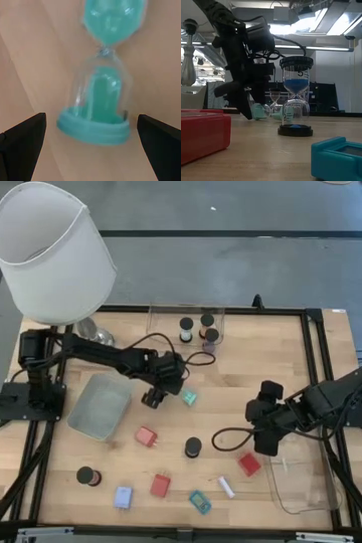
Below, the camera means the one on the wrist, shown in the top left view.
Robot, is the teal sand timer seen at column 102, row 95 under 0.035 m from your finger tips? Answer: yes
